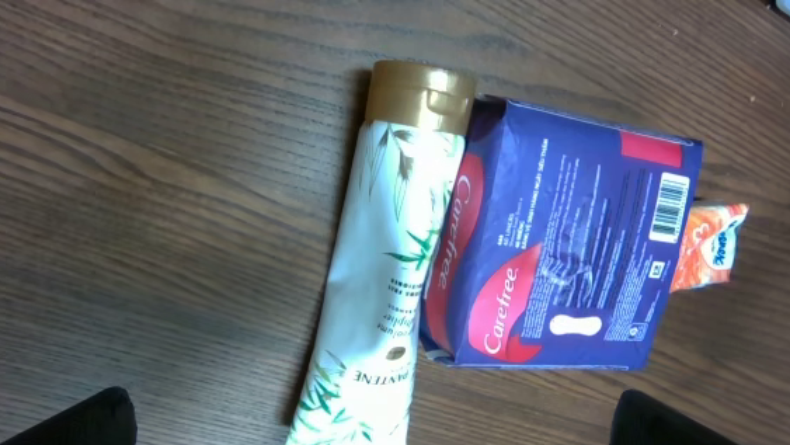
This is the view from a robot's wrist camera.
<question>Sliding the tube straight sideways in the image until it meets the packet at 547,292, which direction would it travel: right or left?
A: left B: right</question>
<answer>B</answer>
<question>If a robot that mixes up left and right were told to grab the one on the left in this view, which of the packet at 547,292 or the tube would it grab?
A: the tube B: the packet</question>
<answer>B</answer>
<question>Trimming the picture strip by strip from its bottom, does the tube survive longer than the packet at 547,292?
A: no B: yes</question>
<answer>A</answer>
